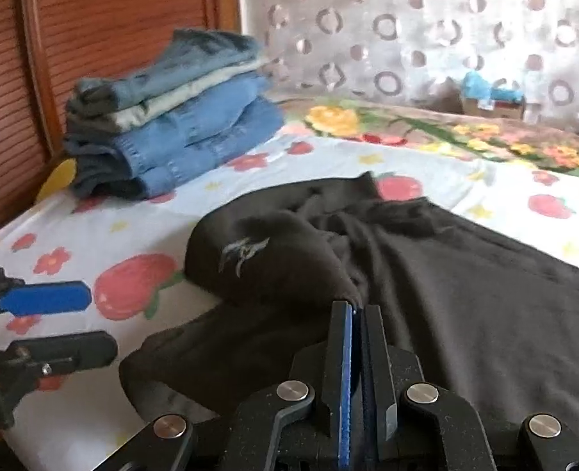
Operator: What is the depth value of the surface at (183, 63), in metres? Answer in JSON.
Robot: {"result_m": 0.401}
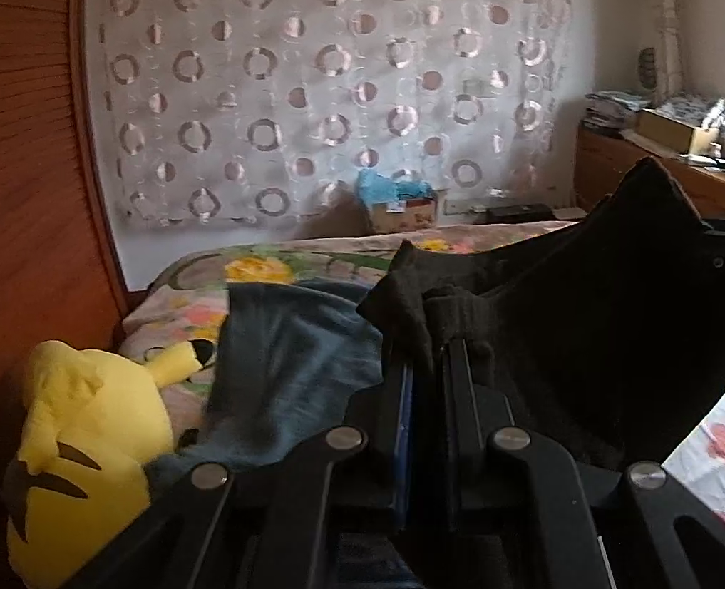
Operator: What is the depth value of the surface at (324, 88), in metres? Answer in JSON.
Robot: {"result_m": 1.766}
